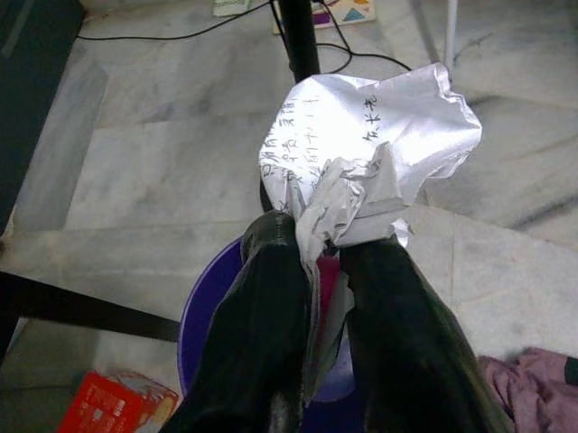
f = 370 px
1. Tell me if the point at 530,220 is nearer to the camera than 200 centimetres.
yes
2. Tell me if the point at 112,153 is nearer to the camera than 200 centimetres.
yes
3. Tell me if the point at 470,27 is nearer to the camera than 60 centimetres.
no
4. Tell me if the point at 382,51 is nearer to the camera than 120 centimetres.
yes
